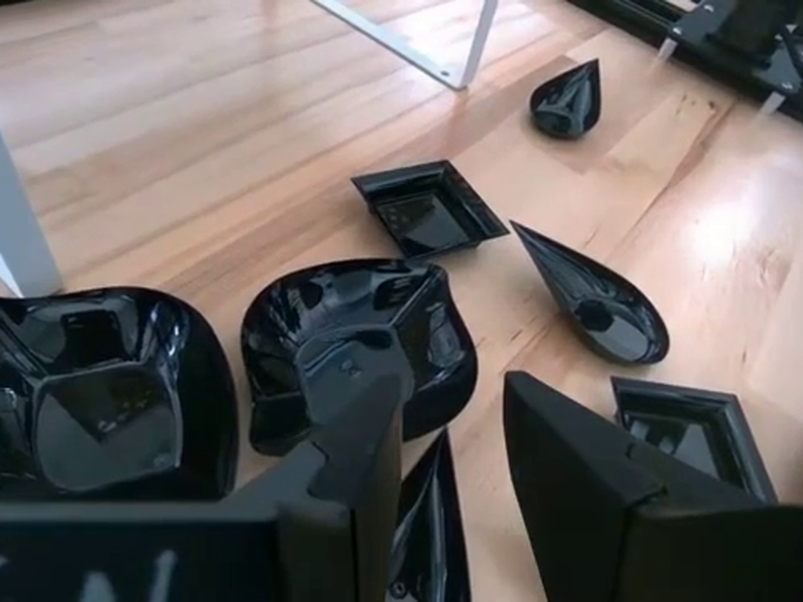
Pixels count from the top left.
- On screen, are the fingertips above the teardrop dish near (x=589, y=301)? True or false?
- False
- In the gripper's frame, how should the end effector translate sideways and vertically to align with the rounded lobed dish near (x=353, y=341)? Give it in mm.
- Left: 33mm, then down: 35mm
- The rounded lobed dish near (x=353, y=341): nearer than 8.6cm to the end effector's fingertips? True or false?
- False
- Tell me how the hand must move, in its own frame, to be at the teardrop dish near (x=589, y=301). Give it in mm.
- Right: 79mm, then down: 33mm, then forward: 155mm
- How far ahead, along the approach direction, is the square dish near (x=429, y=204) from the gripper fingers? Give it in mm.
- 202mm
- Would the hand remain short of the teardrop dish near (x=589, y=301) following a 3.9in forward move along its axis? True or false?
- True
